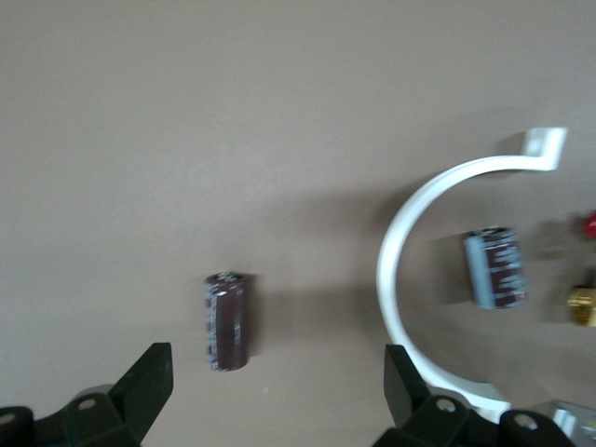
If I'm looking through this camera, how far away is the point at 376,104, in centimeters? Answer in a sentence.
From the viewpoint of this photo, the point at 376,104 is 24.4 cm away.
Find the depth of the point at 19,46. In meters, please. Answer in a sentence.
Along the camera's viewing axis, the point at 19,46 is 0.266 m out.
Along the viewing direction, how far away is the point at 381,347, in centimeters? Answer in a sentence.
The point at 381,347 has a depth from the camera of 25.8 cm.
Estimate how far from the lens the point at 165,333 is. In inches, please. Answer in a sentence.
The z-distance from the camera to the point at 165,333 is 10.8 in.
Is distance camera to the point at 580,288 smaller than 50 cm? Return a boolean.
true
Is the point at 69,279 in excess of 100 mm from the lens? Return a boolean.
true
